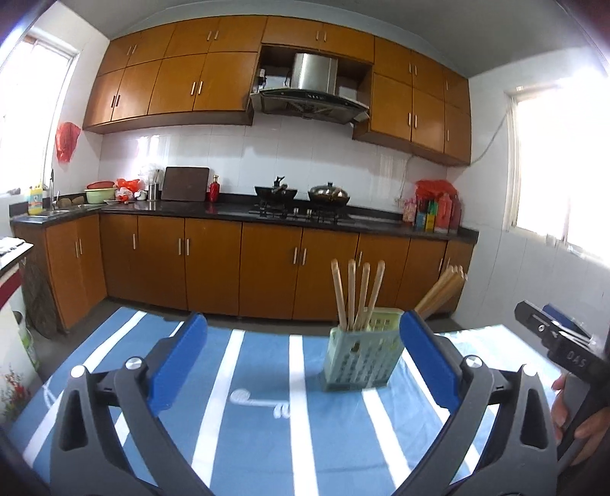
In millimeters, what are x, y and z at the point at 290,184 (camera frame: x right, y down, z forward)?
(-119, -556, 1948)

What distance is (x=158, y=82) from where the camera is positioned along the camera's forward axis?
48.04 inches

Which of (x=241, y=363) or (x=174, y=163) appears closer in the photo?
(x=241, y=363)

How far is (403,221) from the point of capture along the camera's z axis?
6.962 feet

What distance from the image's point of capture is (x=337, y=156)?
1.943 metres

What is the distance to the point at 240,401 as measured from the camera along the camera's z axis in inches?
12.33

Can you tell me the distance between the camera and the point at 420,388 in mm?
366

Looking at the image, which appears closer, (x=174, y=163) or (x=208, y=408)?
(x=208, y=408)

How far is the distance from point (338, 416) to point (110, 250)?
6.006 feet

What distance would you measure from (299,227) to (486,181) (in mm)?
1714

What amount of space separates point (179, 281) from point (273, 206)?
87.2cm

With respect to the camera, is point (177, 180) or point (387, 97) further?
point (177, 180)

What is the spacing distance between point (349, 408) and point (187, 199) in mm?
1924

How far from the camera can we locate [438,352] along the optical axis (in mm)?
74

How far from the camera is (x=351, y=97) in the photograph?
181.1 centimetres

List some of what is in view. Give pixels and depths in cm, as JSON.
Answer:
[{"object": "pale green perforated utensil holder", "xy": [360, 353], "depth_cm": 34.2}]

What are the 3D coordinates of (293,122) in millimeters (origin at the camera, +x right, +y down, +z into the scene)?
(-94, -1098, 1819)

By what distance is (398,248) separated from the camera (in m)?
1.604
